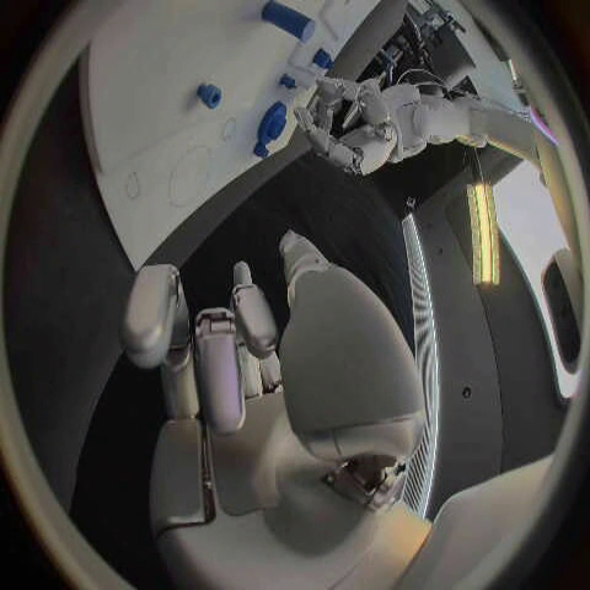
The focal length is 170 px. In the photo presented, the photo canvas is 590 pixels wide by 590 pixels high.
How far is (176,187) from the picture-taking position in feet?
0.434

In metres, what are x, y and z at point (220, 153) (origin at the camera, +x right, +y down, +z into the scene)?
(-0.086, -0.138, 0.164)

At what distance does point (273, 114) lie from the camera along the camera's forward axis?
0.184 meters

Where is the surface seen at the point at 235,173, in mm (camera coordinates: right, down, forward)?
(-91, -158, 235)

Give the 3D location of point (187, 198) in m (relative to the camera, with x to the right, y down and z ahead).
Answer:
(-0.123, -0.091, 0.162)

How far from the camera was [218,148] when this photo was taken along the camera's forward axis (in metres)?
0.153

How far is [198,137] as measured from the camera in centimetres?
11.5

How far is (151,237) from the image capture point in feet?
0.449

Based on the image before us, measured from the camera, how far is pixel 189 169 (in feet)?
0.441

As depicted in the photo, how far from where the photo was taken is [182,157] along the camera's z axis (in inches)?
4.51

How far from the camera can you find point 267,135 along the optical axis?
0.701 feet

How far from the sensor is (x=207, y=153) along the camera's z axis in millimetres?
142
